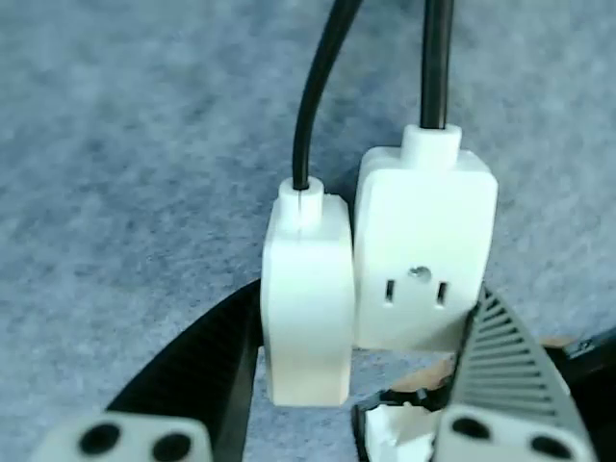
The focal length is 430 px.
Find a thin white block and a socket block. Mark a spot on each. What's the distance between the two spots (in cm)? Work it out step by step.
Thin white block: at (305, 290), depth ≈ 9.9 cm
Socket block: at (425, 249), depth ≈ 9.8 cm
Difference across the image ≈ 2.9 cm
Depth difference = 9.9 - 9.8 = 0.1 cm
Distance = √(difference across the image² + depth difference²) = √(2.9² + 0.1²) = 2.9 cm
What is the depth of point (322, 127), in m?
0.102
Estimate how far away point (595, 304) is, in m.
0.187
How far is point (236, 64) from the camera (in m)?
0.088
